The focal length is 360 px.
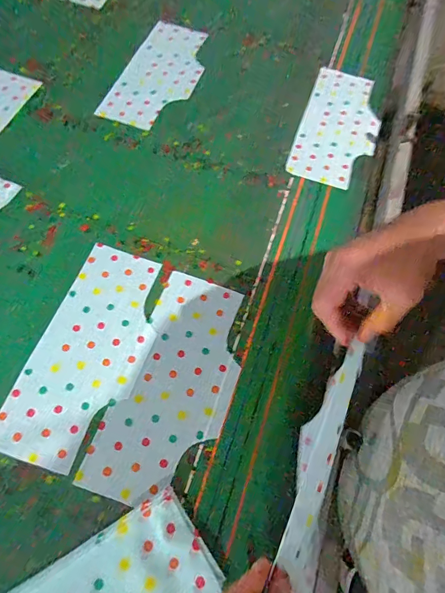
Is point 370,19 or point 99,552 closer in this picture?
point 99,552

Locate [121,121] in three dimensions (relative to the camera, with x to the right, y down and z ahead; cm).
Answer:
(-18.1, -31.6, 65.8)

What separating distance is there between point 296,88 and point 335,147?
0.38 m

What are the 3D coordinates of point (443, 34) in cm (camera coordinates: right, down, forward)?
(46.5, -55.0, 76.7)

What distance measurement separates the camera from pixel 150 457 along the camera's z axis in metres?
0.42

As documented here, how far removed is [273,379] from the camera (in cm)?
46.4

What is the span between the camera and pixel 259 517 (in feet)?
1.32

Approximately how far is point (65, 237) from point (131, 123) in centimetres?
25.8

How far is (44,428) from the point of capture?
0.43 metres

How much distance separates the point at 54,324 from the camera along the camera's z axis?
19.19 inches

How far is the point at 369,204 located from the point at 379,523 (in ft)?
1.55

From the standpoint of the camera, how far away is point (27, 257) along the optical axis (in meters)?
0.54

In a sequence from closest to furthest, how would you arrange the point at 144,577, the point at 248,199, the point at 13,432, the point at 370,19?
the point at 144,577
the point at 13,432
the point at 248,199
the point at 370,19

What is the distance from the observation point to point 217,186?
1.970ft

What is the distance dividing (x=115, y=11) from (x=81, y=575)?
3.512 ft

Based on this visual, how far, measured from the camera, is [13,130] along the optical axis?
0.64m

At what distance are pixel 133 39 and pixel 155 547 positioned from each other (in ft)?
3.39

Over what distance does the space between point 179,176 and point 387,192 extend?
14.01 inches

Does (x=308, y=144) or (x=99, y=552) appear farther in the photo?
(x=308, y=144)

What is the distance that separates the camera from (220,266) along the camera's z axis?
21.21 inches

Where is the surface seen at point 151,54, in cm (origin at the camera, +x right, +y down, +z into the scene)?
(-14.3, -48.4, 73.0)

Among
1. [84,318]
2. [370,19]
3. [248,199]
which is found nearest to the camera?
[84,318]

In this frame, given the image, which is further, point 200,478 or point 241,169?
point 241,169
